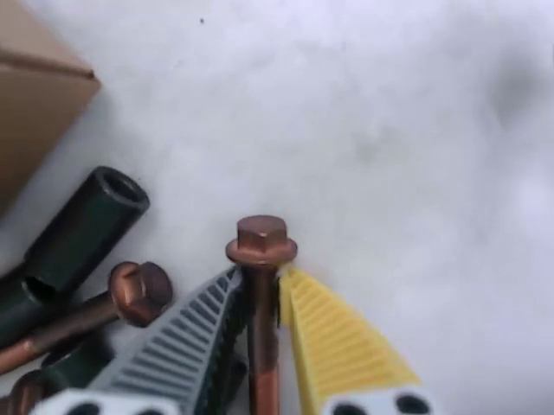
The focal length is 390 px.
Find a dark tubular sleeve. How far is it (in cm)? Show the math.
Position in the image: (86, 227)
Edges: (40, 280), (130, 178)
Size in the image = sqrt((130 - 40)^2 + (280 - 178)^2) = 136 px
Real size ≈ 4.1 cm
Distance = focal length * real size / size in the image = 390 * 4.1 / 136 = 11.8 cm
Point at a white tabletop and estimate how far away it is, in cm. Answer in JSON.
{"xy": [389, 113], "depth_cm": 12.1}
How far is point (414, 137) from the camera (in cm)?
12.2
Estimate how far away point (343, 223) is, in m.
0.127
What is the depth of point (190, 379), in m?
0.080
